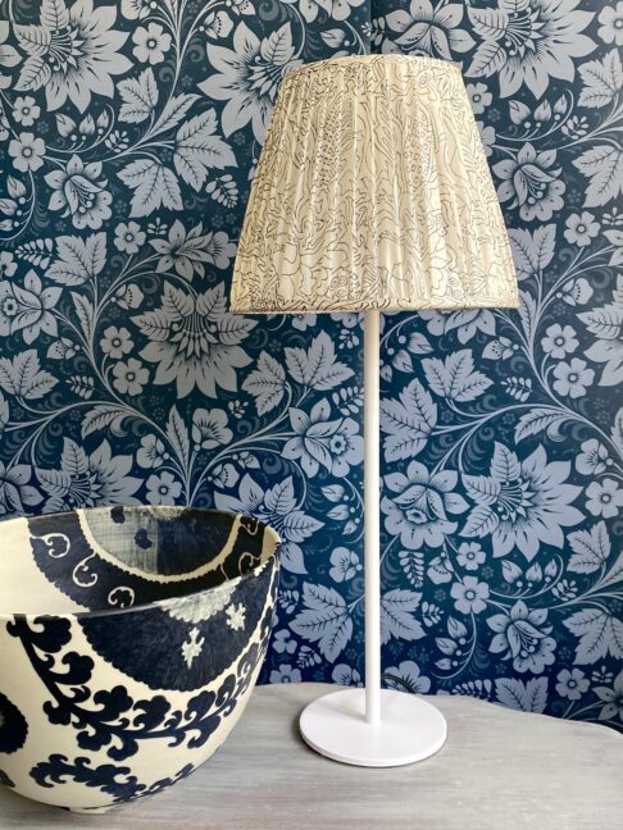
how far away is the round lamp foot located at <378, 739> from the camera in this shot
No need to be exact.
Maybe 99 centimeters.

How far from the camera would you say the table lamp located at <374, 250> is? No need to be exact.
87 centimeters or so.

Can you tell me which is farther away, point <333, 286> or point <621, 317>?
That's point <621, 317>.

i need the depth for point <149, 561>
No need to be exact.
The camera is 106 centimeters from point <149, 561>.

